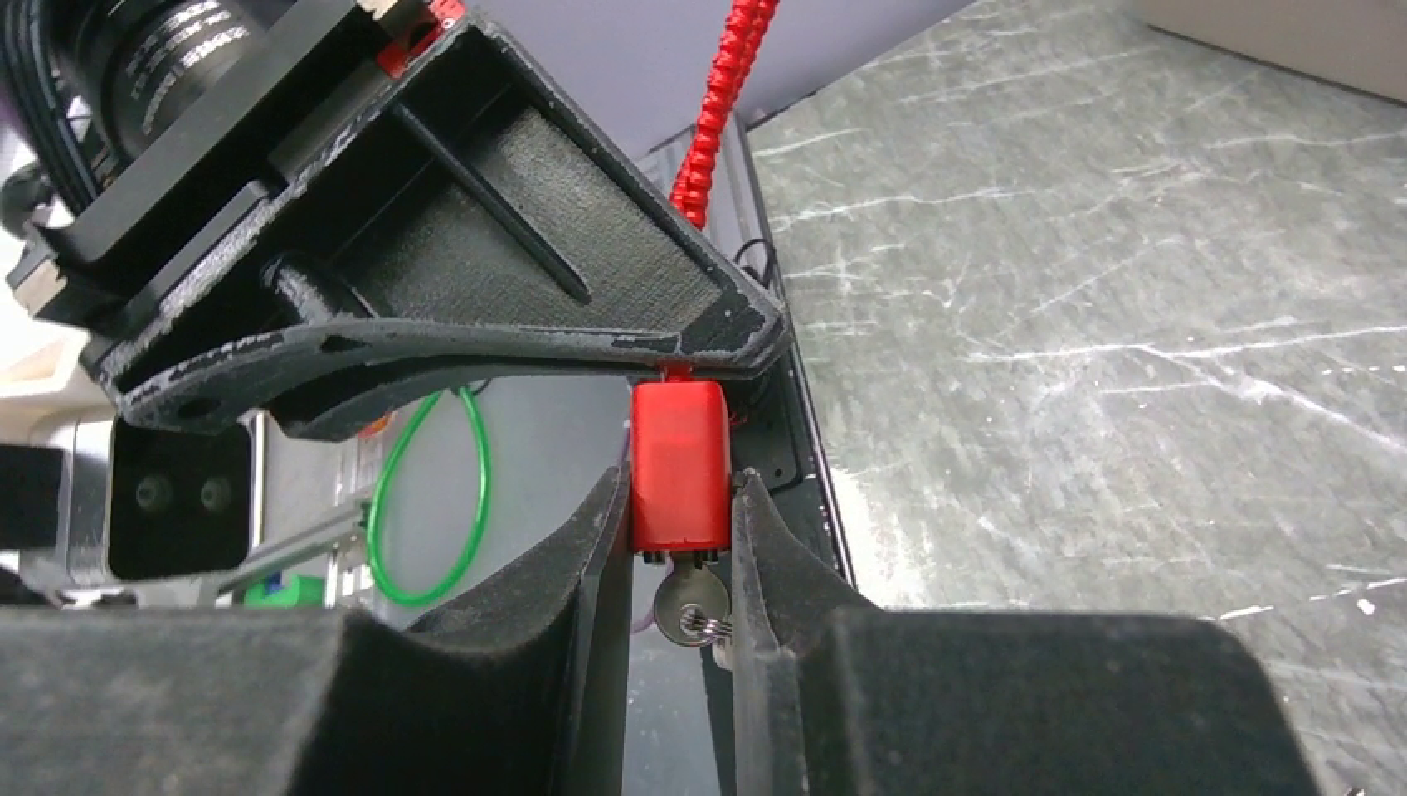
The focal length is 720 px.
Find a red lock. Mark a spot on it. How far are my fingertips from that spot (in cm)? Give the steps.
Where the fingertips would meet: at (688, 485), depth ≈ 14.9 cm
Red lock: at (681, 465), depth ≈ 12.8 cm
Ahead = object depth − fingertip depth = 12.8 − 14.9 = -2.1 cm
Right of the fingertips ≈ -0.1 cm
Down from the fingertips ≈ -0.6 cm
Straight-line distance = √(ahead² + right² + down²) = √((-2.1)² + (-0.1)² + (-0.6)²) = 2.2 cm
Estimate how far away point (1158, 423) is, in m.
0.43
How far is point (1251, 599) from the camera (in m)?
0.38
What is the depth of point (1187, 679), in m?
0.03
